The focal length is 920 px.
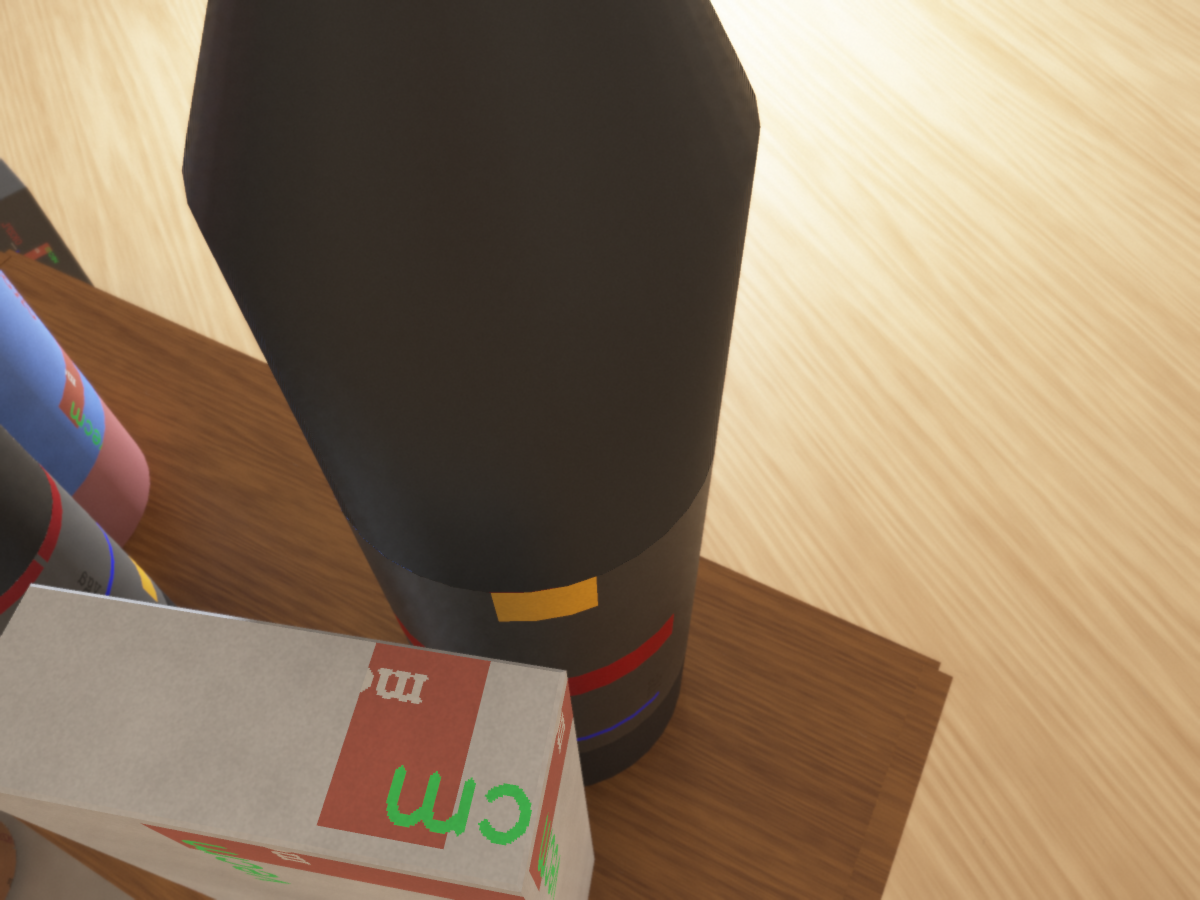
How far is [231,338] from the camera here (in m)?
1.085

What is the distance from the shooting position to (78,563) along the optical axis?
252 mm

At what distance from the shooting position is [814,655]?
33.5cm

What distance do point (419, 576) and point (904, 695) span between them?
211 millimetres

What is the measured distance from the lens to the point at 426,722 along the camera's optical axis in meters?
0.152

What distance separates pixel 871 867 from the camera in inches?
11.62

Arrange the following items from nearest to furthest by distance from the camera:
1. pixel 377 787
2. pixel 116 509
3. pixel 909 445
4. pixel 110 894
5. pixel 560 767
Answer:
1. pixel 377 787
2. pixel 560 767
3. pixel 116 509
4. pixel 110 894
5. pixel 909 445

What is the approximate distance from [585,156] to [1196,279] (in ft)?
4.043

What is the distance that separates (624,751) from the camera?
296 mm

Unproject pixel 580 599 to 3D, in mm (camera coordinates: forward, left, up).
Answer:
(190, 4, -31)

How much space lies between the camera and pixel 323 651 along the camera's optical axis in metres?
0.159

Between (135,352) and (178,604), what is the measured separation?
13.6 centimetres

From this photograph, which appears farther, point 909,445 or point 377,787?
point 909,445

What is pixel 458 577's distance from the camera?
0.588ft

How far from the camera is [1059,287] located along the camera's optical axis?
3.610ft

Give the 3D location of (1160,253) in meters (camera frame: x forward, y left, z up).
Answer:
(1.127, -0.684, 0.240)

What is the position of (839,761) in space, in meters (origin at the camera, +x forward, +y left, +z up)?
(0.314, -0.081, -0.106)

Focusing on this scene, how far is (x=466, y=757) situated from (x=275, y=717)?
3.3 cm

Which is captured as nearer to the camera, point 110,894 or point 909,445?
point 110,894

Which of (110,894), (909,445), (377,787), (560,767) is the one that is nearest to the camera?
(377,787)

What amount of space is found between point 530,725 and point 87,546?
0.171m

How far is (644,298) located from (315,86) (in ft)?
0.157

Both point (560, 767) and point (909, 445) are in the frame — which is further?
point (909, 445)
